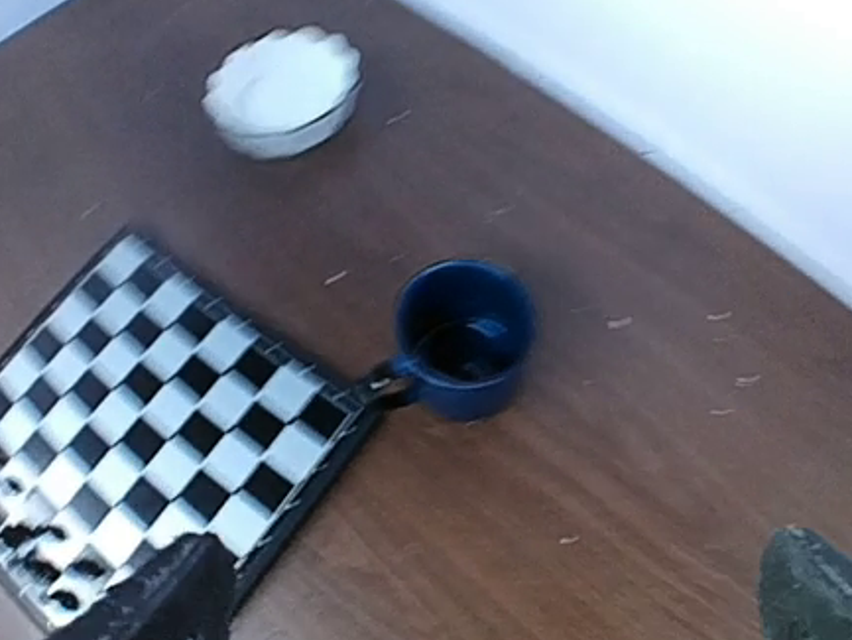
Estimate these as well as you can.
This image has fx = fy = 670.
From the camera, how far is the dark blue mug?
[1] 48.5 cm [2] 156.7 cm [3] 281.6 cm [4] 87.2 cm
Answer:
[1] 48.5 cm
How far do I need to slide sideways to line up with the dark blue mug?
Answer:
left: 1.8 cm
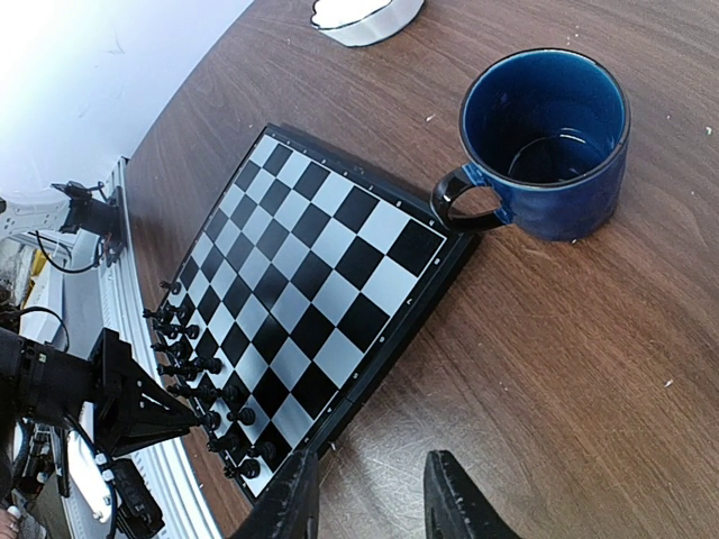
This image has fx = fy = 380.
From the camera, how far is the board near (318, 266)?
[1] 16.5 cm [2] 29.8 cm
Answer:
[2] 29.8 cm
How far do I need to slide sideways to line up with the board?
[1] left: 3.9 cm [2] right: 3.9 cm
Answer:
[1] left: 3.9 cm
